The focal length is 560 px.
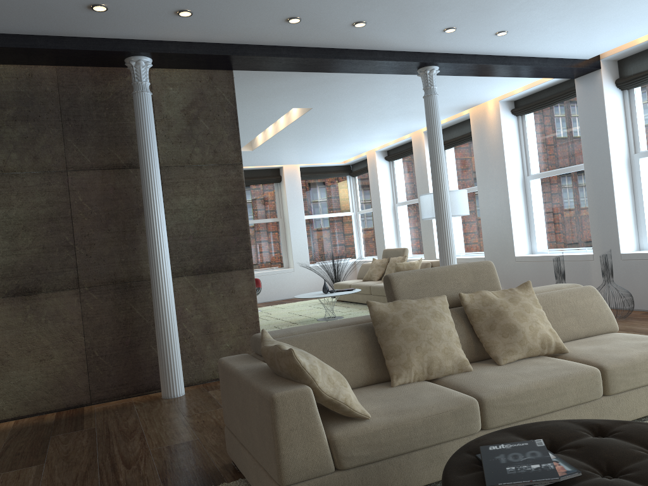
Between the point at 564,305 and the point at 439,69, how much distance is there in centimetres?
332

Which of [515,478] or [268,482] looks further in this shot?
[268,482]

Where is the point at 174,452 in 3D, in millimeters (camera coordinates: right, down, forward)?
(-904, 1267, 3390)

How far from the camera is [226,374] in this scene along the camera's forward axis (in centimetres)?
293

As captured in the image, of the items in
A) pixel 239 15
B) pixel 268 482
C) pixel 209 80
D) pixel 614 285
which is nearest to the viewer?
pixel 268 482

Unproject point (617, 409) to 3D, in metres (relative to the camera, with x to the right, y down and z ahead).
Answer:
(1.55, 0.88, 2.96)

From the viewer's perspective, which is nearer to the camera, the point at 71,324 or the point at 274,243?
the point at 71,324

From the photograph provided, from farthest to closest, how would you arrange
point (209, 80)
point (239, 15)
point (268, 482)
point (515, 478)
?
point (209, 80) > point (239, 15) > point (268, 482) > point (515, 478)

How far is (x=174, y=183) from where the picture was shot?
16.8 ft

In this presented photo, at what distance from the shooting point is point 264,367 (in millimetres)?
2756

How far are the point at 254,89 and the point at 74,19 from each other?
2502 mm

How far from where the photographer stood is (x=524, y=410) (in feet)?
8.86

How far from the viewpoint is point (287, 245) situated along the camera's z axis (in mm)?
12965

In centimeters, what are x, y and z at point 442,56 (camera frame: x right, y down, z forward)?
(123, -193, 581)

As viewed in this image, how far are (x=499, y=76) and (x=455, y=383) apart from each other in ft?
15.7

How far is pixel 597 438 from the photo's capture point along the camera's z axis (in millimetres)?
2024

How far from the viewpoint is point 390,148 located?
11724 millimetres

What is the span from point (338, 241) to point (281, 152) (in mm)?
3393

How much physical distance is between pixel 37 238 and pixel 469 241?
7138mm

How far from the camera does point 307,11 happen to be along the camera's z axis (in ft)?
14.5

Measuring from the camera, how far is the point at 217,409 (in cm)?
423

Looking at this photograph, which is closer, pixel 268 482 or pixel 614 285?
pixel 268 482

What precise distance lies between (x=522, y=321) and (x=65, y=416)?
11.7ft
